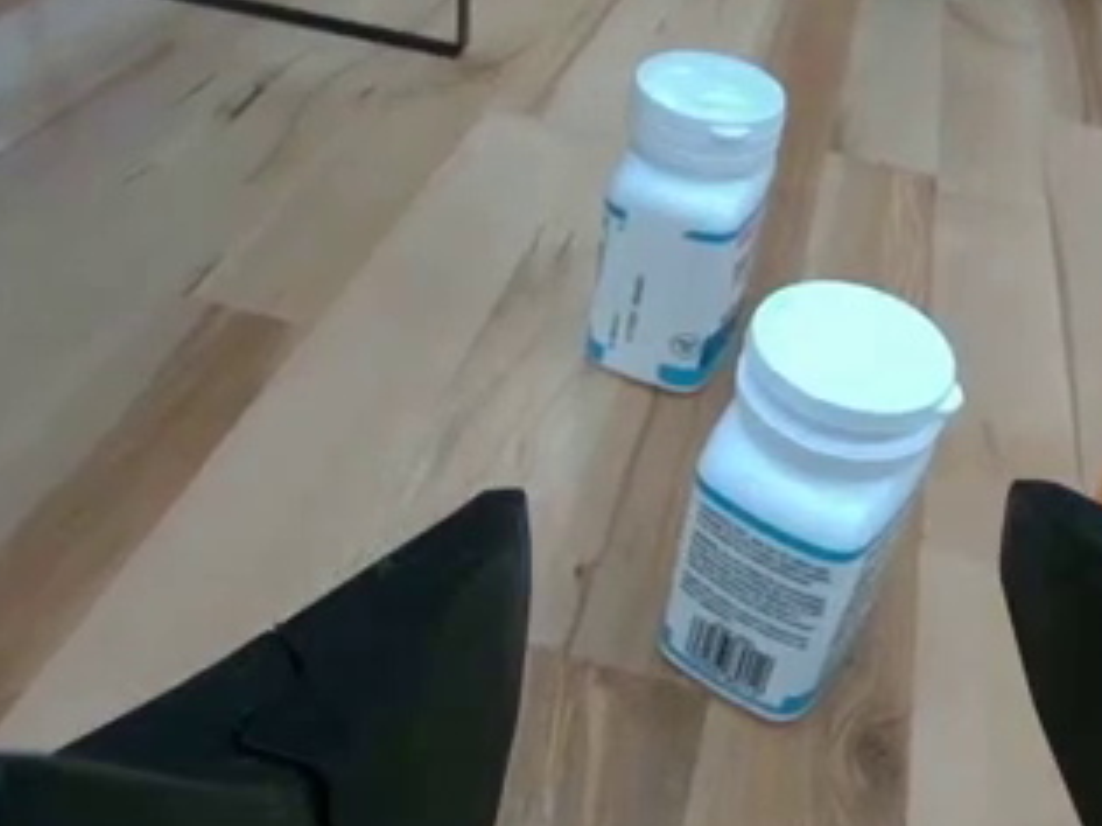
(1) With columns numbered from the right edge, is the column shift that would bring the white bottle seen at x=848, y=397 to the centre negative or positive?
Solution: positive
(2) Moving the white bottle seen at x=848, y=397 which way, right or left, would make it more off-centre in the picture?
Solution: right
